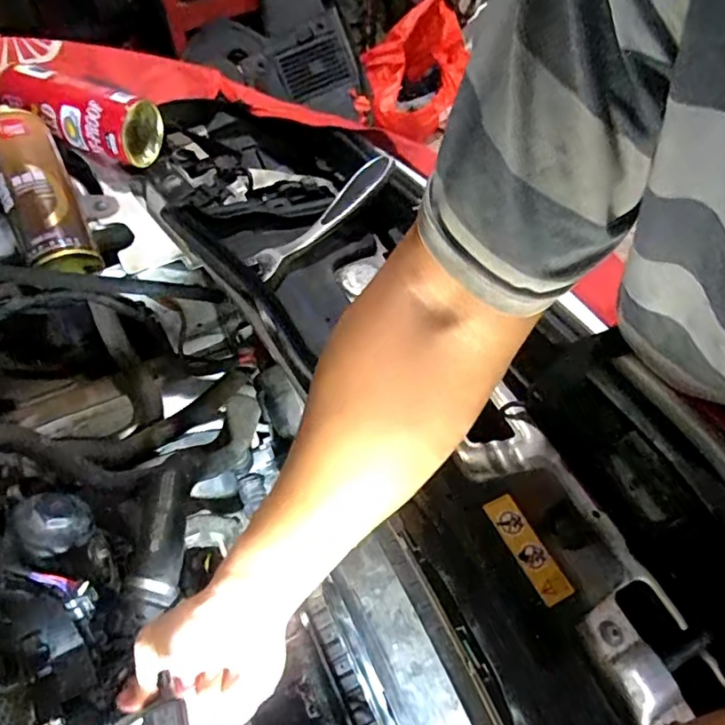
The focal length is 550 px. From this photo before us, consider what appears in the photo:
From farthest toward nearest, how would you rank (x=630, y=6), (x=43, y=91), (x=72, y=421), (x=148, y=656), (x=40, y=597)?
(x=72, y=421) > (x=43, y=91) > (x=40, y=597) > (x=148, y=656) > (x=630, y=6)

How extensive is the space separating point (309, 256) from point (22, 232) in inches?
10.22

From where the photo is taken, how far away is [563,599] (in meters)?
0.380

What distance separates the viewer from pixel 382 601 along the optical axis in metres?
0.410

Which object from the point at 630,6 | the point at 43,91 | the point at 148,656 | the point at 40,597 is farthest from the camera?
the point at 43,91

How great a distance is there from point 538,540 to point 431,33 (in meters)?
2.147

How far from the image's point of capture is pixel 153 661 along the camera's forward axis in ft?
1.129

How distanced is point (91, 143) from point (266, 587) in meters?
0.472

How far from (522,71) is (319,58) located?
185.0 cm

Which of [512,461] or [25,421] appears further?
[25,421]

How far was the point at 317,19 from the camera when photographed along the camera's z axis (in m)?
1.846

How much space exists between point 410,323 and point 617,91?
132 millimetres

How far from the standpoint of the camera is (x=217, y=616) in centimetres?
35.4

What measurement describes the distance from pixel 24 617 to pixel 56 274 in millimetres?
284

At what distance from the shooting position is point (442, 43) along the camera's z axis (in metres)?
2.055

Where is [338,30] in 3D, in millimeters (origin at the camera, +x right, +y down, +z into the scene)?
(-83, -1091, 1858)

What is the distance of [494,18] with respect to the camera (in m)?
0.235

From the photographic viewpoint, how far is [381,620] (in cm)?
40.2

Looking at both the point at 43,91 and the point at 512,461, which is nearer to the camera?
the point at 512,461

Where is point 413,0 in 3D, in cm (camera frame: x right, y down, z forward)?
(19.4, -139.8, 219.9)

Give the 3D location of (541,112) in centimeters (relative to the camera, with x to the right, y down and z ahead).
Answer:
(6.6, -9.3, 21.2)

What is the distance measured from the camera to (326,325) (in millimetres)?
492

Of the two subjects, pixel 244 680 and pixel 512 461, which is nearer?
pixel 244 680
